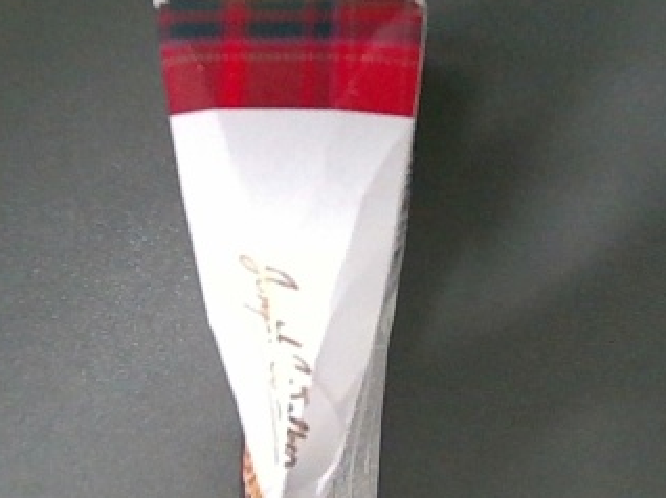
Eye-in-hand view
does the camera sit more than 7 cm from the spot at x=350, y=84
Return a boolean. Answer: true
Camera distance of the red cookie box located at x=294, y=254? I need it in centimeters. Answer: 13.1 cm
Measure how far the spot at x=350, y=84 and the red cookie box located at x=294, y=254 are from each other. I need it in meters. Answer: 0.029 m
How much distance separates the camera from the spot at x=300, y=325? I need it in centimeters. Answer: 13.0 cm
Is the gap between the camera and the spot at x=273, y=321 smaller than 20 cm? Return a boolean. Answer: true
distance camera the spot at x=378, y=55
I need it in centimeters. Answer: 13.5 cm
